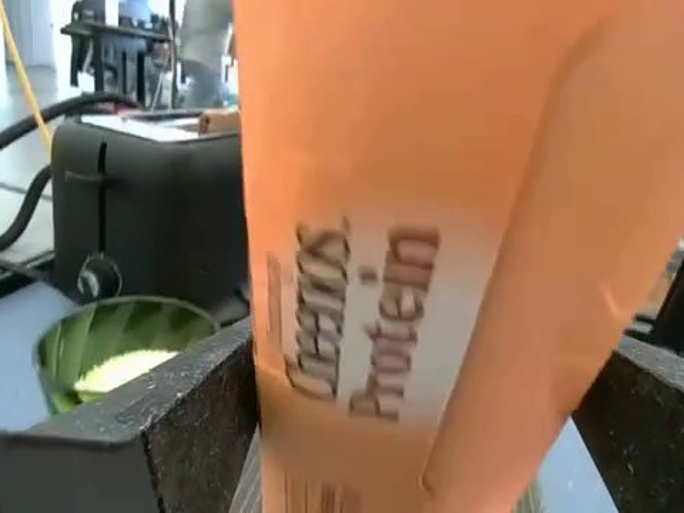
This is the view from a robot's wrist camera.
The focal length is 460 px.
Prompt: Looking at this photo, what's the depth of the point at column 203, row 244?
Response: roughly 439 millimeters

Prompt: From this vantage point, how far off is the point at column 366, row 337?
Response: roughly 70 millimeters

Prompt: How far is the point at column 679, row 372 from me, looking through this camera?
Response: roughly 70 millimeters

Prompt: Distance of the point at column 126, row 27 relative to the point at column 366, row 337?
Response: roughly 4183 millimeters

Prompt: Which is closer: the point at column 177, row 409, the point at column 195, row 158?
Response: the point at column 177, row 409

